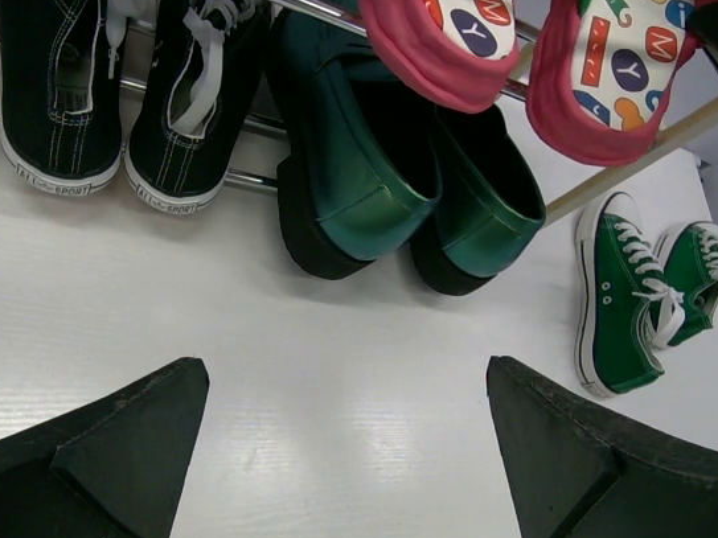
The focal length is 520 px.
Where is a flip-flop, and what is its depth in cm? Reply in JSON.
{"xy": [614, 45], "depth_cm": 29.3}
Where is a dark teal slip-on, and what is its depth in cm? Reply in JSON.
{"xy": [360, 177], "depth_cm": 32.6}
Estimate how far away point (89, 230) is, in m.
0.35
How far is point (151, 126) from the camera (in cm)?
31.1
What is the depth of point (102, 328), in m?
0.34
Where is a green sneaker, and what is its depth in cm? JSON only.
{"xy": [696, 253], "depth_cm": 64.2}
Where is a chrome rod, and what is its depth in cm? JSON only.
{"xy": [243, 180], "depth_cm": 40.5}
